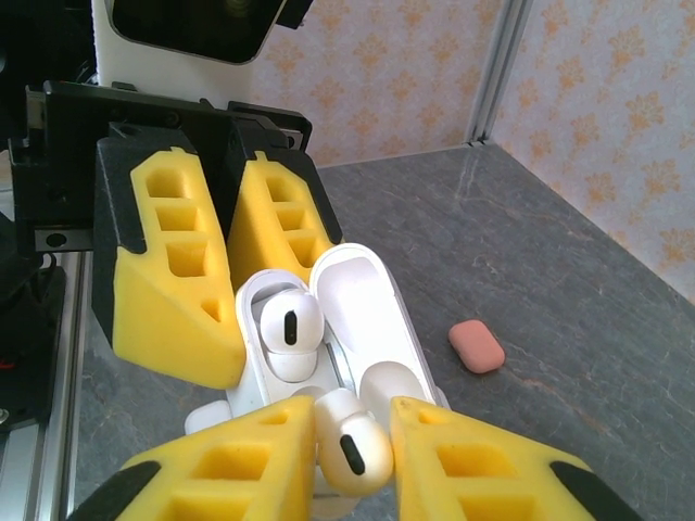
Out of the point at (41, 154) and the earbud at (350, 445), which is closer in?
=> the earbud at (350, 445)
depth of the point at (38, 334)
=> 41.3 centimetres
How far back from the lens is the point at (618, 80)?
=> 60.2 centimetres
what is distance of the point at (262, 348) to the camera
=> 10.1 centimetres
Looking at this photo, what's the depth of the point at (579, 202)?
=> 69.2 centimetres
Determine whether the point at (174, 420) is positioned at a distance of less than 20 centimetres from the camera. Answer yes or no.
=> no
